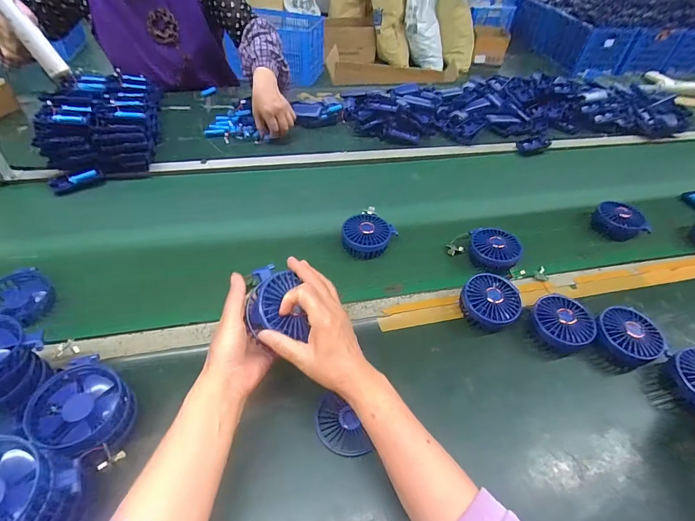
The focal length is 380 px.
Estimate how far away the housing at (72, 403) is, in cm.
43.0
